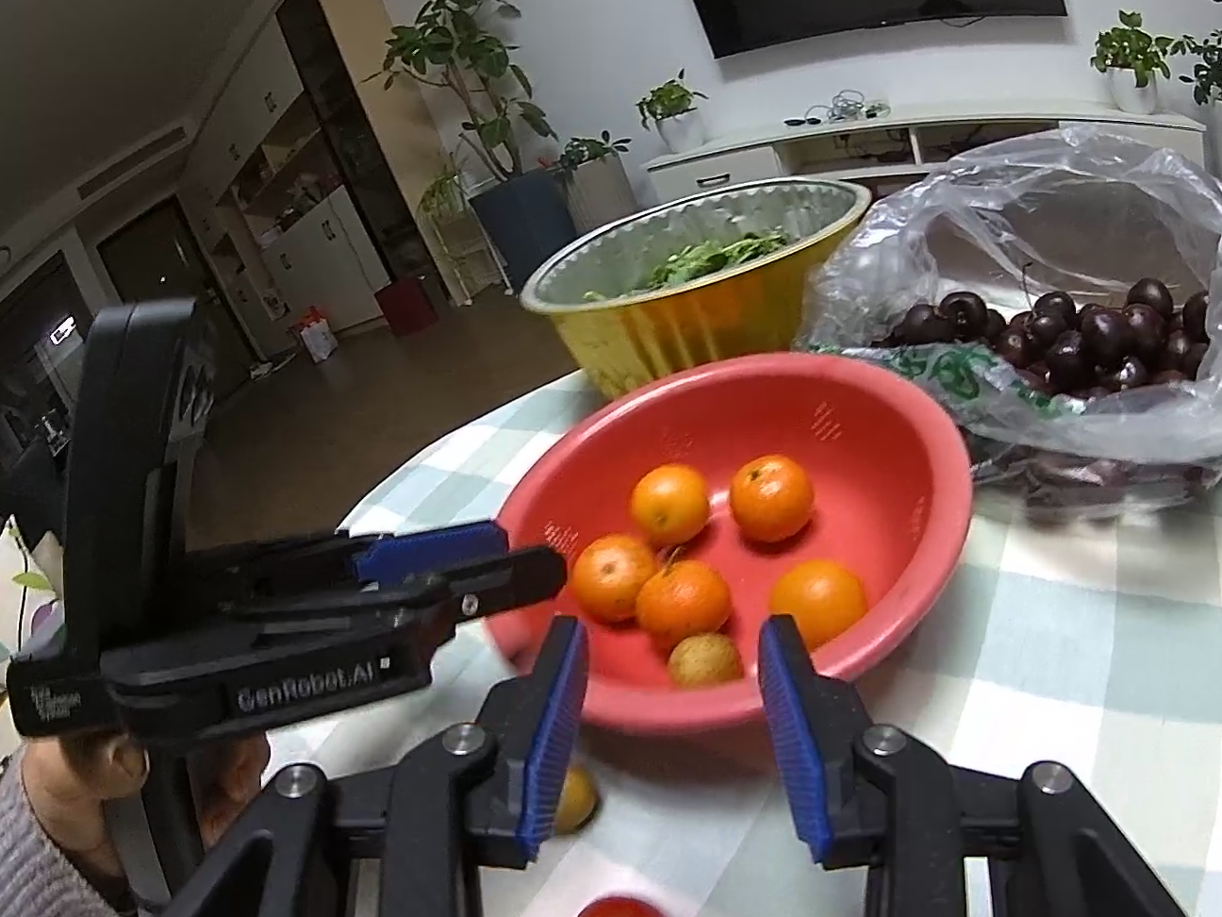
To close the gap between the orange at 670,500 and the dark cherry at 1147,291 by moving only the dark cherry at 1147,291, which way should the arm slide it in the image, left or right?
left

If the orange at 670,500 tows the dark cherry at 1147,291 behind it, which way is the pair heading in the image, right or left?
left

To crop the orange at 670,500 out of the photo while keeping the dark cherry at 1147,291, which edge should you trim from: top or bottom?
bottom

In a y-up frame laid over the photo, is the y component of the offset vector from the orange at 670,500 toward the dark cherry at 1147,291 negative or positive?
positive

